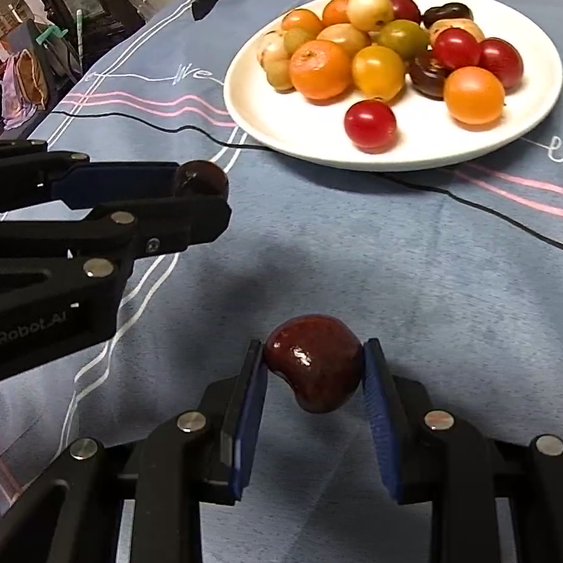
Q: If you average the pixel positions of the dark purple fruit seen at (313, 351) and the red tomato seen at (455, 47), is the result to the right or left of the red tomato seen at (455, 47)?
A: left
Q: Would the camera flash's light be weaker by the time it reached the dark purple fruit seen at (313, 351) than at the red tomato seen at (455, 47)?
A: no
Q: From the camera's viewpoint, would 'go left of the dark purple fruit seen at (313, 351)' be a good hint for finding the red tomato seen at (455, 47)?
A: no
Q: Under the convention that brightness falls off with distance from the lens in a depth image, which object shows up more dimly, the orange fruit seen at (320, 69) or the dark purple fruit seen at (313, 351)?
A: the orange fruit
